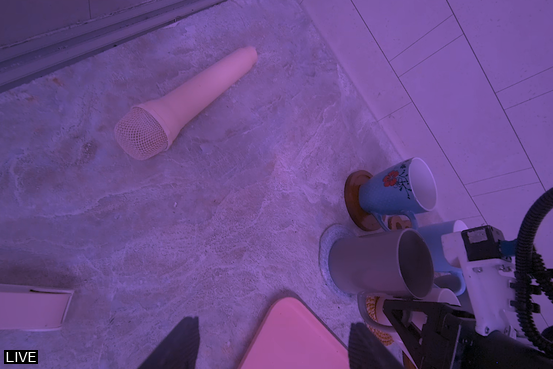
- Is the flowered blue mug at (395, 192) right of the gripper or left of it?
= right
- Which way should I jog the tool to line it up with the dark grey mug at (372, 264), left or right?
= right
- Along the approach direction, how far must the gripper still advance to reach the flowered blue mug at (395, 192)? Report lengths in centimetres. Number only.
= 27.7
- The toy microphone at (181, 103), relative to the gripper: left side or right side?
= left
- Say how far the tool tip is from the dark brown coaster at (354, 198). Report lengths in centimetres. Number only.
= 38.6
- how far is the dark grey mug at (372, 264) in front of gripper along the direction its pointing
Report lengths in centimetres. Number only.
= 18.0
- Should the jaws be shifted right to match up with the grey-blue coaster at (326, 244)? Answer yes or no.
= yes
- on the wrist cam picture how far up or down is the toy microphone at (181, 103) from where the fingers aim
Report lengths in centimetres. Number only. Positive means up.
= +4.4
